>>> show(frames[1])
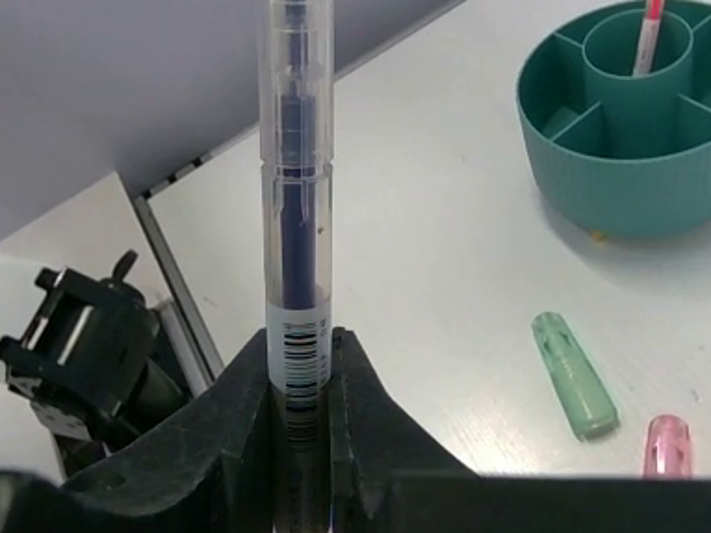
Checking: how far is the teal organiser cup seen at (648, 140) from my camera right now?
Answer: about 0.456m
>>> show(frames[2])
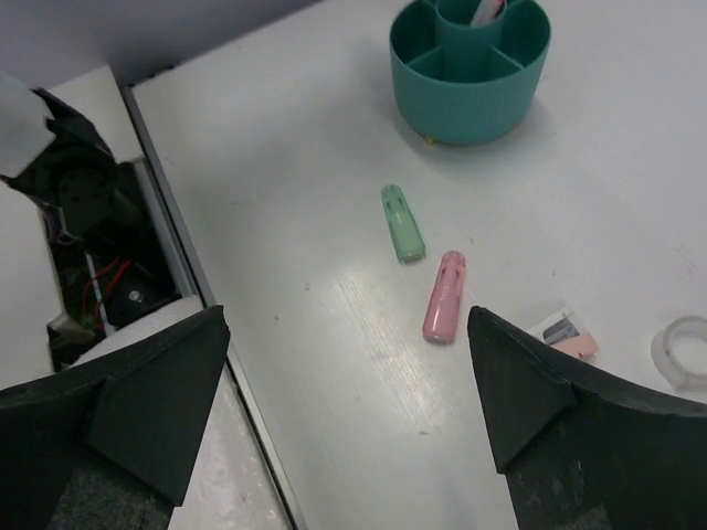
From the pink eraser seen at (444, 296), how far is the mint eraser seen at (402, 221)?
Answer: about 0.085m
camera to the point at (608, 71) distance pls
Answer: about 0.486m
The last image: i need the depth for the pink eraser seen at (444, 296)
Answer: about 0.376m
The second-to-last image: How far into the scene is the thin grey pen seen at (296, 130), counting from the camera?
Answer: about 0.095m
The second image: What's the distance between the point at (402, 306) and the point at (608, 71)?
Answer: about 0.366m
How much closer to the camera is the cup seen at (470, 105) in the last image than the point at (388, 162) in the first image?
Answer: 0.225m
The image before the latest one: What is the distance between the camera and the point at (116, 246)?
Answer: about 0.651m
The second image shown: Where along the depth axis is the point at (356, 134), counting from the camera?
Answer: about 0.487m
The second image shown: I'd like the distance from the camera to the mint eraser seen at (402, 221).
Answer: about 0.414m
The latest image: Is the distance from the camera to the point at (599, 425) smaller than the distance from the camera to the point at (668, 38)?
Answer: yes
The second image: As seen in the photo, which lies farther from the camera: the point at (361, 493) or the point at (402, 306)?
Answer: the point at (402, 306)
